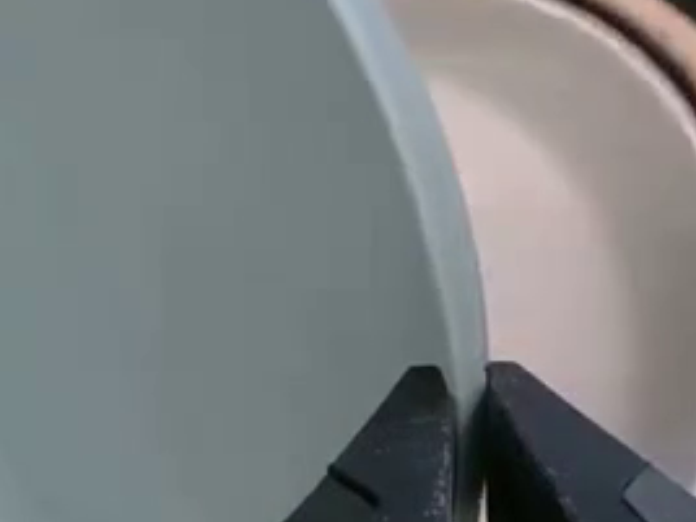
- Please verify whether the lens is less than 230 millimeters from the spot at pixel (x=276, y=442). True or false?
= true
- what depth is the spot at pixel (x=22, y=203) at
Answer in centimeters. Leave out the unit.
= 15.3
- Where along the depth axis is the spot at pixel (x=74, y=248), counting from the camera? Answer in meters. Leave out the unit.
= 0.148
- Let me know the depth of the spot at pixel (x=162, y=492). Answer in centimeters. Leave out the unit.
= 15.0
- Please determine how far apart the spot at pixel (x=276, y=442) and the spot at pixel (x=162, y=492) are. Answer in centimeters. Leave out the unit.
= 3.1
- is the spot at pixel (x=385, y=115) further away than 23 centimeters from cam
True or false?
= false
